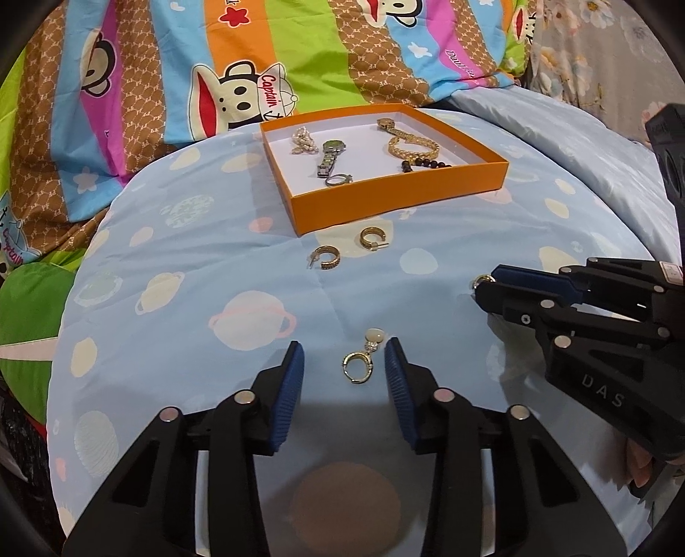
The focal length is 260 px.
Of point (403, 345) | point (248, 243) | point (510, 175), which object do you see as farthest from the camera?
point (510, 175)

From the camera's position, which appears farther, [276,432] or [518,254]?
[518,254]

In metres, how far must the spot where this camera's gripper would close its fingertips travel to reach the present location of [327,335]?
0.009

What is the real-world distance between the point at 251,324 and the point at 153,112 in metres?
0.531

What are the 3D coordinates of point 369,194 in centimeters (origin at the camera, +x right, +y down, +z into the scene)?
(1.9, -5.8, 17.4)

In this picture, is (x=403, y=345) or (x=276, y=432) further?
(x=403, y=345)

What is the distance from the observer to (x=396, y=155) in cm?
25.9

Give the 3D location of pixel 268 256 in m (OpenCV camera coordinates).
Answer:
(-0.049, -0.014, 0.169)

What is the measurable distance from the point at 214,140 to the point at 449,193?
1.108 ft

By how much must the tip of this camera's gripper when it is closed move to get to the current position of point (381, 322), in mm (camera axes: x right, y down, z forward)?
(21, -12, 5)

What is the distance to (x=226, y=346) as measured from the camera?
128 millimetres

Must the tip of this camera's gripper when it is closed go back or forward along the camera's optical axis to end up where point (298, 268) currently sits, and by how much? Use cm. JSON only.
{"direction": "forward", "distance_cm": 3.1}

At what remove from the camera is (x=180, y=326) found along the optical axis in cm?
13.6

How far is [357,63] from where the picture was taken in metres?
0.420

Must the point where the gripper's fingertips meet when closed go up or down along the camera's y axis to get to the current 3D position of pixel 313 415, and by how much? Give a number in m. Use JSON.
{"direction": "down", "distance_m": 0.026}

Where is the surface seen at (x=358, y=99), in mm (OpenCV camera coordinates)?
(34, -369, 451)

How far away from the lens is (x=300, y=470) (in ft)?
0.294

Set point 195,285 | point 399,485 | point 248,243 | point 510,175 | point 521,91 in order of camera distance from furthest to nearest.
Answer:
point 521,91
point 510,175
point 248,243
point 195,285
point 399,485

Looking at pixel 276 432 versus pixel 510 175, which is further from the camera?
pixel 510 175

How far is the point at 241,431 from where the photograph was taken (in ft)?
0.203

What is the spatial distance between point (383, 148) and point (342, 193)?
0.485ft

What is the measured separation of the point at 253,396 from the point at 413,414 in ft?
0.170

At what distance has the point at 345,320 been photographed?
0.137 m

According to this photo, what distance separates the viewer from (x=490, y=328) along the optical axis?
128mm

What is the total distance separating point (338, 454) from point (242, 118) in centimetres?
50.1

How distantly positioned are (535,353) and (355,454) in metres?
0.110

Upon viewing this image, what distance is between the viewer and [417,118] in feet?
0.986
